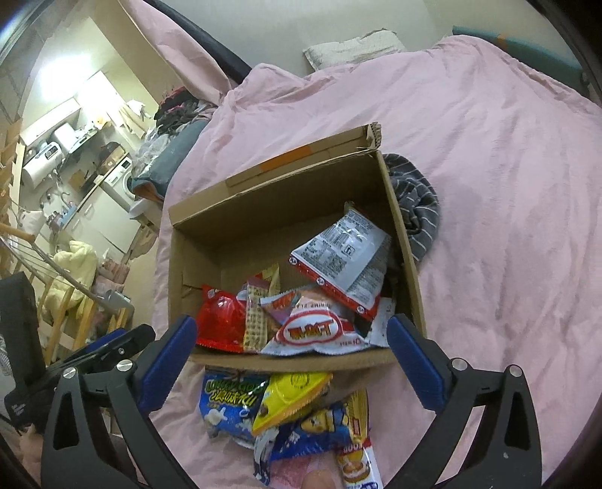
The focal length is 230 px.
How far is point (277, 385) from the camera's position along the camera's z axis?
17.8 centimetres

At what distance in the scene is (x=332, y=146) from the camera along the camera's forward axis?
0.359 metres

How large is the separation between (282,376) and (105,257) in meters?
2.420

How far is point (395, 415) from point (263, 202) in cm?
27.7

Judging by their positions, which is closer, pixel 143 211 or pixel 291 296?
pixel 291 296

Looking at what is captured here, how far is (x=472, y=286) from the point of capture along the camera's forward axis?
0.670 feet

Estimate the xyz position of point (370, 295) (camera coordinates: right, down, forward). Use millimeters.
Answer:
(76, 44, 215)

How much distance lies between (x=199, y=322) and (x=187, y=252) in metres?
0.102

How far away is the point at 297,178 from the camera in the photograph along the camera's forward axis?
0.228 meters

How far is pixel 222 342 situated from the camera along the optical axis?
0.268 meters

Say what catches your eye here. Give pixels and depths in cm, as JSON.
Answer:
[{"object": "yellow packet", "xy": [289, 394], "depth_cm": 16.7}, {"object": "grey-backed packet", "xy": [342, 256], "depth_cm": 21.1}, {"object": "white-and-red shrimp-chip bag", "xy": [316, 331], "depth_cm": 20.8}]

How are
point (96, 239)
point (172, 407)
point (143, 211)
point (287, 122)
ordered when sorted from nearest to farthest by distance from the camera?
point (172, 407), point (287, 122), point (143, 211), point (96, 239)

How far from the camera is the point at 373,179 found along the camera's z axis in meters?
0.231

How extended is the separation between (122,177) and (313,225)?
287.5 centimetres

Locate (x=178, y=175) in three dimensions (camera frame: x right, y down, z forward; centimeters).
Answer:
(-29.6, -19.7, 53.4)

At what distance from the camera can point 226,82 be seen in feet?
2.834

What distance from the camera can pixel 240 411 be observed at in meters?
0.196

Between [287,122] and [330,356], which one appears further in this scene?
[287,122]
